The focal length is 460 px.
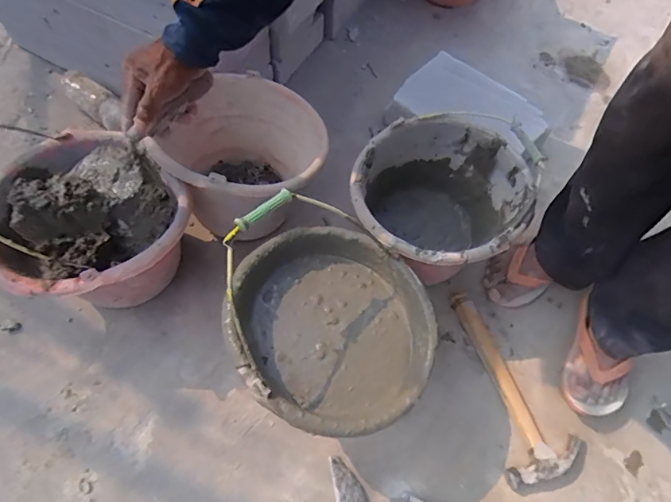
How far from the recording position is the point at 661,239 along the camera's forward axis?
0.632m

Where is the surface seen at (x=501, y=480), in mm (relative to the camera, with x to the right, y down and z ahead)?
(255, 352, 703)

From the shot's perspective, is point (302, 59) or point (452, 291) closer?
point (452, 291)

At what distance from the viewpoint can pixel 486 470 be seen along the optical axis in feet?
2.334

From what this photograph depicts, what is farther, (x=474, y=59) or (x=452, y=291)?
(x=474, y=59)

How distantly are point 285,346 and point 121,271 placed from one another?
0.246 metres

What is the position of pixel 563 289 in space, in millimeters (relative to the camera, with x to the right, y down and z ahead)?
(421, 71, 846)

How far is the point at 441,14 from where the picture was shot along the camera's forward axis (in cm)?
125.2

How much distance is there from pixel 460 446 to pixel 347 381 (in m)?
0.255

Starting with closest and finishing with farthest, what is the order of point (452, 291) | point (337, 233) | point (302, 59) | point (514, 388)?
1. point (337, 233)
2. point (514, 388)
3. point (452, 291)
4. point (302, 59)

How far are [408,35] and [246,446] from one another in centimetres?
105.8

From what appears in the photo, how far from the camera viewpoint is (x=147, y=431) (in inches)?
28.21

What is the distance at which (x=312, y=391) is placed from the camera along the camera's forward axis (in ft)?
2.014

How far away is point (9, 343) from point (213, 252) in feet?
1.201

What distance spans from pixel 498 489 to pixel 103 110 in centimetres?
101.2

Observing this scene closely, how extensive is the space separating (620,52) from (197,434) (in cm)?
133.8

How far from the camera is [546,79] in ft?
3.721

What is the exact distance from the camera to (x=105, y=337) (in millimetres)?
787

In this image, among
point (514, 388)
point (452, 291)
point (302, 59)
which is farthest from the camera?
point (302, 59)

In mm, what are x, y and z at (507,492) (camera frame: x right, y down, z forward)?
(262, 369, 697)

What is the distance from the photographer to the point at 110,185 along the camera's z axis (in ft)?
1.963

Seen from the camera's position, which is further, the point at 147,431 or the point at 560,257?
the point at 560,257

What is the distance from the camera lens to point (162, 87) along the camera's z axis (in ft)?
1.736
